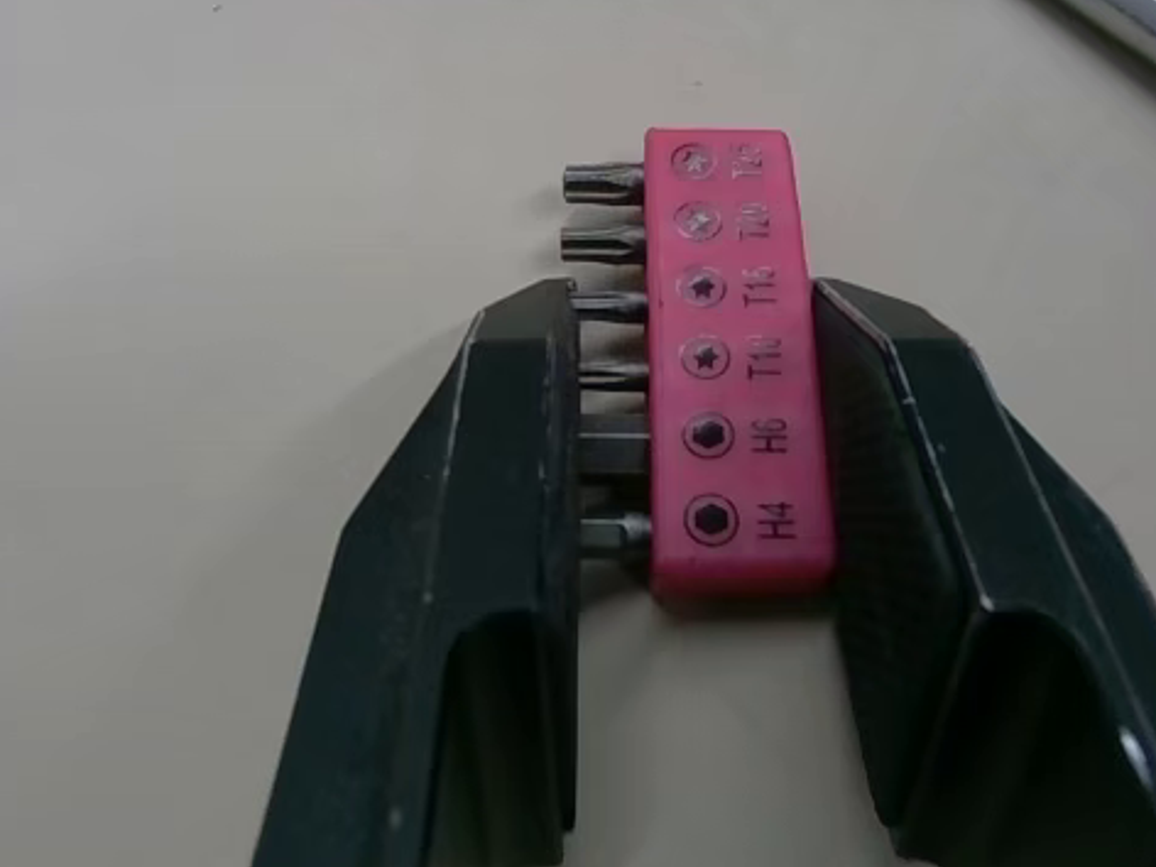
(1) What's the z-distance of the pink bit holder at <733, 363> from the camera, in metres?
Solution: The camera is 0.090 metres from the pink bit holder at <733, 363>.
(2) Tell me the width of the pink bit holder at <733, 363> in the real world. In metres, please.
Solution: Approximately 0.015 metres.
